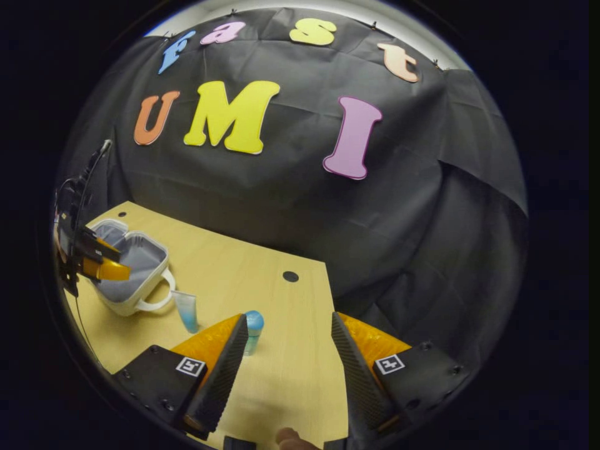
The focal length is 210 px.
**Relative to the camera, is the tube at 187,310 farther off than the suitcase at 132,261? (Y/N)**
N

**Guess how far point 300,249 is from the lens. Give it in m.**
It's about 0.812 m away.

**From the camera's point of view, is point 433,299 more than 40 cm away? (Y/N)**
Y

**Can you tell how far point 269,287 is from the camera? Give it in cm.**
It's roughly 58.3 cm from the lens.

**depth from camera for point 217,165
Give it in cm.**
Looks like 68.1 cm.

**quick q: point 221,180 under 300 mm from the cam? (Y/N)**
N

